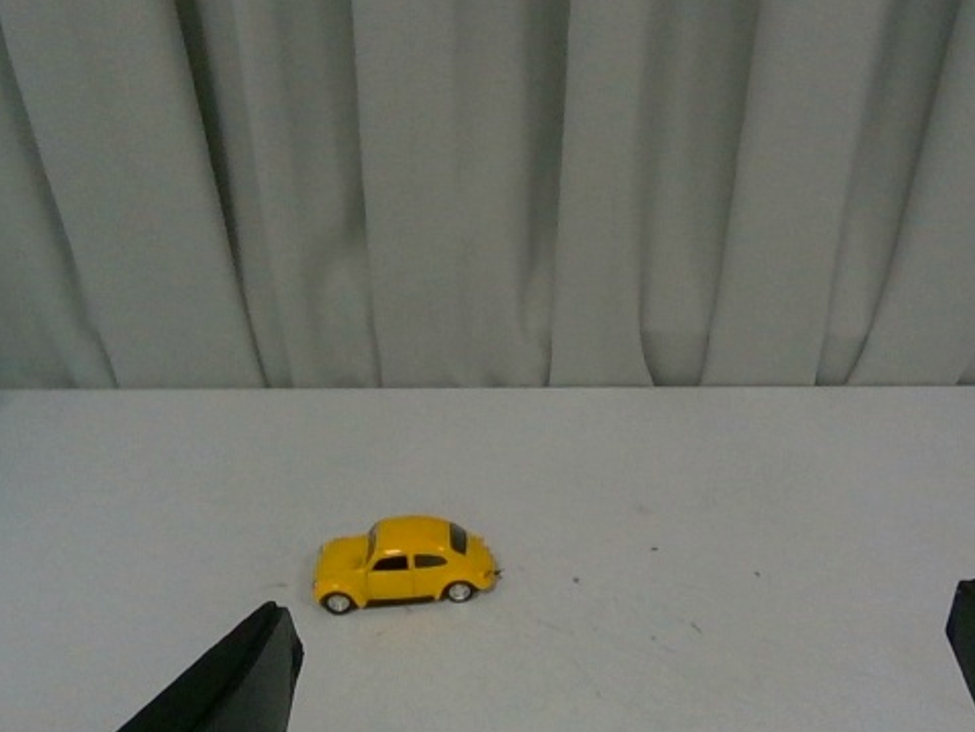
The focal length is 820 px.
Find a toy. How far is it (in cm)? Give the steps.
Pixel: (413, 559)
Opposite edges: (315, 571), (490, 553)
Apparent size = √((490 - 315)² + (571 - 553)²) = 176 px
Real size ≈ 9.8 cm
Depth = focal length × real size / apparent size = 820 × 9.8 / 176 = 45.7 cm
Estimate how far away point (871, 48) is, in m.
0.520
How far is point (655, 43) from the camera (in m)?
0.536
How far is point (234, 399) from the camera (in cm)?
68.4
